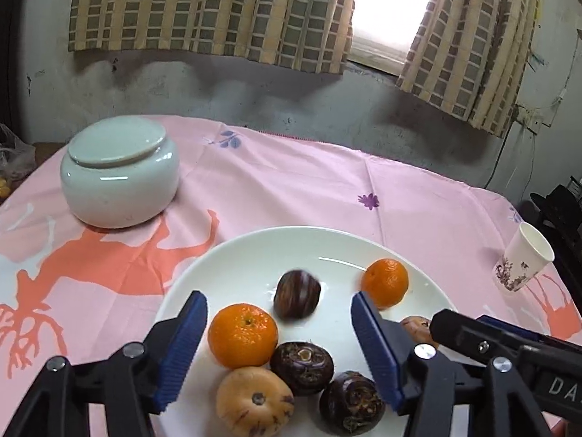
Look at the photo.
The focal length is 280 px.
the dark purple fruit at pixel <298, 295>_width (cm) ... 3.3
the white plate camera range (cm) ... 20.3
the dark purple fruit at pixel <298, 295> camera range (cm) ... 19.3
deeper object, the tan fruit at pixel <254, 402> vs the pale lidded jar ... pale lidded jar
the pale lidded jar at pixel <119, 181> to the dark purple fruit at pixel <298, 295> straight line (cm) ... 18.3
